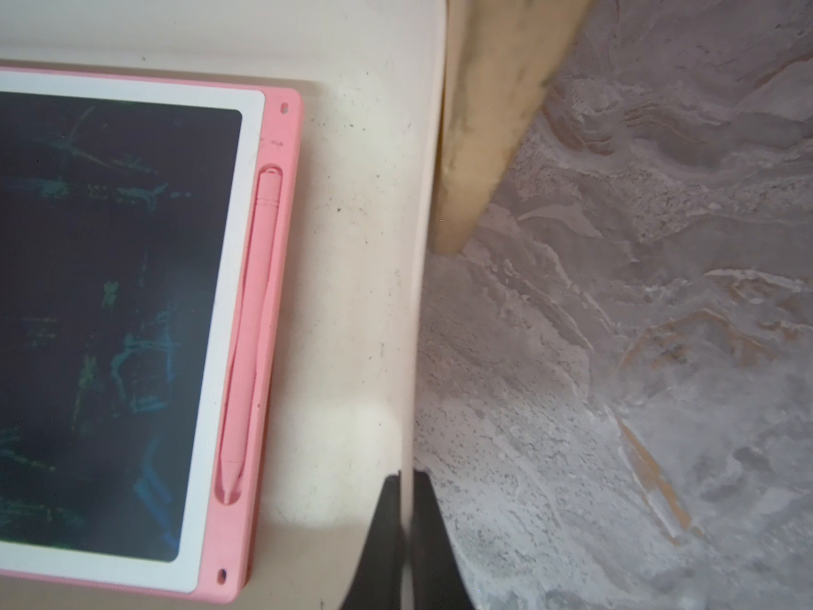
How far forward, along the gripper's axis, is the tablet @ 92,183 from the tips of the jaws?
Around 7.4 cm to go.

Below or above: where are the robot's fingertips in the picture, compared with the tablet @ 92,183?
The robot's fingertips appear below the tablet @ 92,183 in the picture.

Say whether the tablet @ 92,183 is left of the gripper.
yes

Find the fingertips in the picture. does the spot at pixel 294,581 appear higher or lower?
The spot at pixel 294,581 is lower in the picture.

